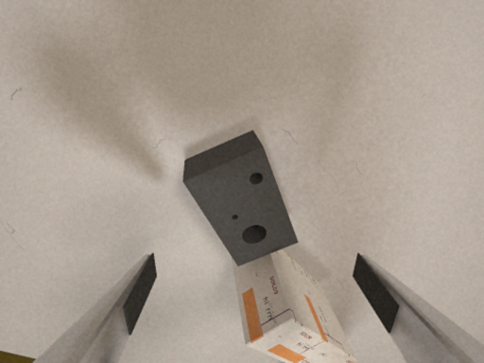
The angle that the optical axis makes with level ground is 57°.
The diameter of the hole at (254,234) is 18 mm.
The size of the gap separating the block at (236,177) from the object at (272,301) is 4 mm.
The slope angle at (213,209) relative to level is 0°.
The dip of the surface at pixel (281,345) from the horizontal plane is 0°.
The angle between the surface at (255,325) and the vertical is 0°.
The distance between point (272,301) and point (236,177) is 89 mm.
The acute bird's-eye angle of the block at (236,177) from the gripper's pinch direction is 68°.
